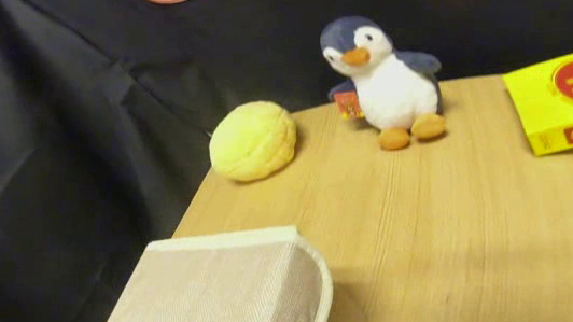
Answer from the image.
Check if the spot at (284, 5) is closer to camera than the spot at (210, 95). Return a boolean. true
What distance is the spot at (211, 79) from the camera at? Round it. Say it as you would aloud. ninety-four centimetres
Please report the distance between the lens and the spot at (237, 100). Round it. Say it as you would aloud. ninety-seven centimetres
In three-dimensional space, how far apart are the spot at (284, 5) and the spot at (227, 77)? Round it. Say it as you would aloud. thirty centimetres
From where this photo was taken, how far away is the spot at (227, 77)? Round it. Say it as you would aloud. ninety-two centimetres
